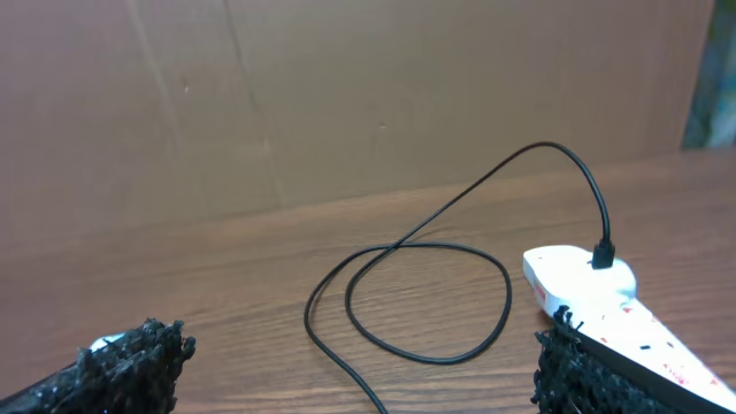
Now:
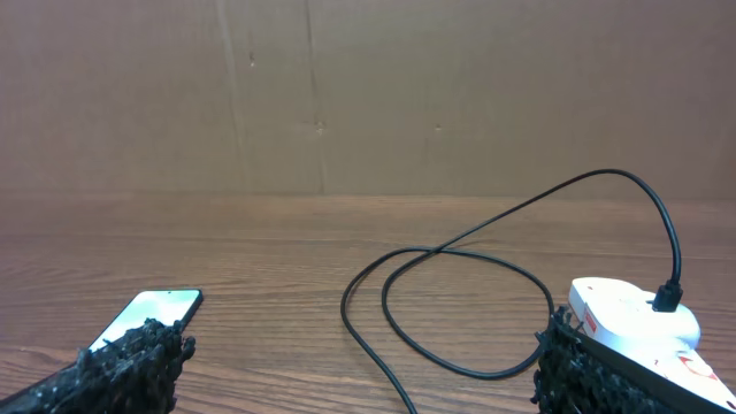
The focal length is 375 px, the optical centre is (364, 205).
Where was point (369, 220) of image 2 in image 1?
[328, 227]
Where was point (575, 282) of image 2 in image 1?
[526, 254]
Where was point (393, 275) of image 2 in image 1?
[355, 277]
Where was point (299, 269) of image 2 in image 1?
[262, 288]
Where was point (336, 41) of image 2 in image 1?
[267, 56]
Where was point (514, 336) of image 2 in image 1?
[475, 317]
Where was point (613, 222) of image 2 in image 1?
[559, 191]
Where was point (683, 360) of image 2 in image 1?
[627, 311]
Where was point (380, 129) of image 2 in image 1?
[325, 135]
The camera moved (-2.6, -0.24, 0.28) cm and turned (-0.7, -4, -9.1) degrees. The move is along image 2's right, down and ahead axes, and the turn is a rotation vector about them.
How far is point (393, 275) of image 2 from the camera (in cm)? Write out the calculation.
Match in image 1: (355, 277)
Lens distortion: small
Corrected for the turn = (355, 277) rotated by (0.7, 4, 9.1) degrees = (370, 272)
Parallax in x = 370 - 393 = -23 px
Pixels from centre = 370 - 364 = 6 px
Depth = (focal length · move right - pixels from centre · move ahead) / parallax = (375 · (-2.6) - 6 · 0.28) / (-23) = (-975 - 1.68) / (-23) = -976.68 / (-23) = 42.5 cm
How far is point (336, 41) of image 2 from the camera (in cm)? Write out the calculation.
Match in image 1: (267, 56)
Lens distortion: small
Corrected for the turn = (267, 56) rotated by (0.7, 4, 9.1) degrees = (319, 41)
Parallax in x = 319 - 336 = -17 px
Pixels from centre = 319 - 364 = -45 px
Depth = (focal length · move right - pixels from centre · move ahead) / parallax = (375 · (-2.6) - (-45) · 0.28) / (-17) = (-975 - (-12.6)) / (-17) = -962.4 / (-17) = 56.6 cm
